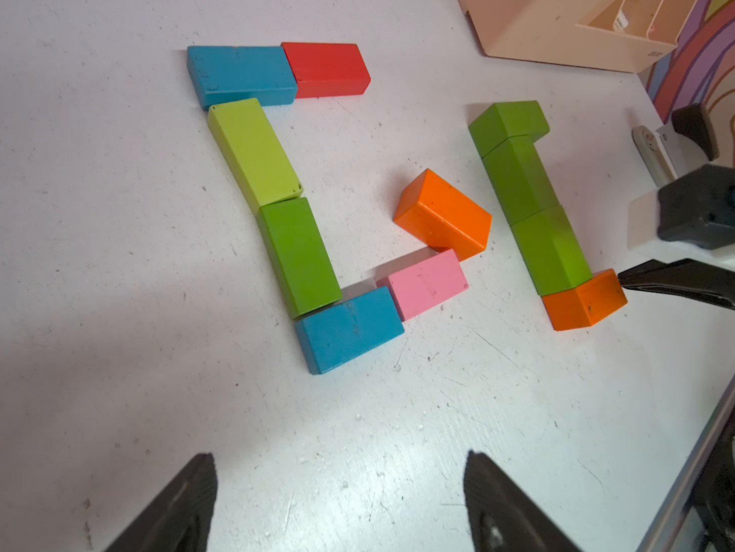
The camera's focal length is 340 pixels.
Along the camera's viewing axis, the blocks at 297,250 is 19 cm out.
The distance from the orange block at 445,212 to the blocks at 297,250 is 10 cm.
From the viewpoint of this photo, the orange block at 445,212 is 23 cm away.
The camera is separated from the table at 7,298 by 13 cm.
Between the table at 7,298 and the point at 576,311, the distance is 35 cm.
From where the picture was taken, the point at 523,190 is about 29 cm away.
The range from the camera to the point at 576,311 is 28 cm.
